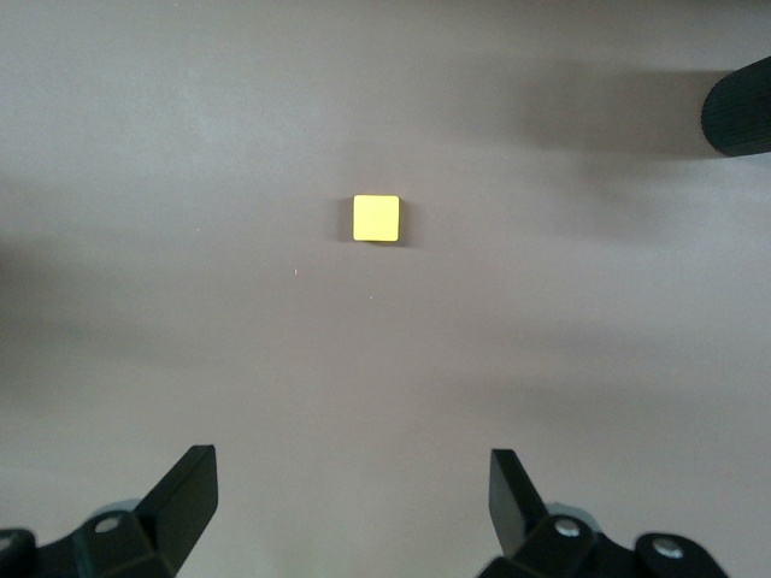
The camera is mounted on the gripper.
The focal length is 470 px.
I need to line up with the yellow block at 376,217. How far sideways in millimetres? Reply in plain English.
Should be 1 mm to the right.
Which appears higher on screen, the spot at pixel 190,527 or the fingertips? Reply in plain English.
In the photo, the fingertips appear higher than the spot at pixel 190,527.
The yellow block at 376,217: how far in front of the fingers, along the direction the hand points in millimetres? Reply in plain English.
363 mm from the fingertips.
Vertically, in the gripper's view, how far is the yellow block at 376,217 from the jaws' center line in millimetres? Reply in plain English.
Jog 99 mm up.
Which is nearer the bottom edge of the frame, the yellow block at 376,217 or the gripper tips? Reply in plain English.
The gripper tips are nearer the bottom of the frame than the yellow block at 376,217.
